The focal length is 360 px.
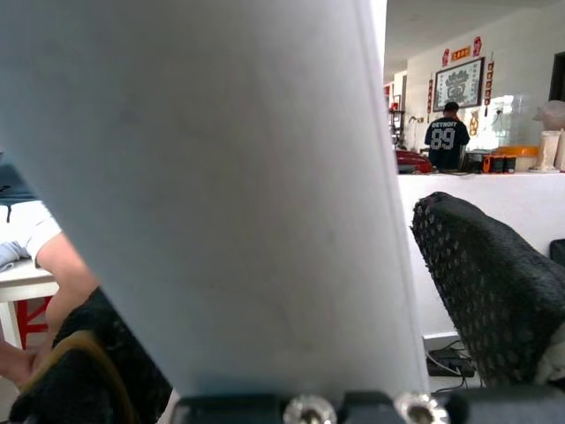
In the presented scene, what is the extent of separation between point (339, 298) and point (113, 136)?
0.041 m

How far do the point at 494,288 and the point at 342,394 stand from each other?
34 mm

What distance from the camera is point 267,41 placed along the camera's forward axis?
0.141ft

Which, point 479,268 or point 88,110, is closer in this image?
point 88,110

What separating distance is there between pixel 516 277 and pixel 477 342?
0.053ft

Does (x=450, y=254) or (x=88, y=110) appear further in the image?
(x=450, y=254)

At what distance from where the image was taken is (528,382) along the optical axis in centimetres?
6.0

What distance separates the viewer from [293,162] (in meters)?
0.048

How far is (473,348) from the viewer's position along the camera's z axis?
70mm

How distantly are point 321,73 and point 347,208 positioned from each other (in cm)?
1.9

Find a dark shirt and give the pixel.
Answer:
(448, 140)

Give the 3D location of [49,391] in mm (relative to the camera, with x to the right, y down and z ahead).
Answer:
(-41, 32, 61)

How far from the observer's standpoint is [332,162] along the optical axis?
0.165 ft

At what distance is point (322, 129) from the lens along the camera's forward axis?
4.9 cm

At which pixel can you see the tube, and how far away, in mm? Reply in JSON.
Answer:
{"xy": [222, 185], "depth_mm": 48}

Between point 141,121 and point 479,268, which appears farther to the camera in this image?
point 479,268

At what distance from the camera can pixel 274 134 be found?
46 mm

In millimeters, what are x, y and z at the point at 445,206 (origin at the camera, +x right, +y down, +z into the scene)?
(39, -1, 86)

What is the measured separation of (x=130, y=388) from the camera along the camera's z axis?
0.221ft
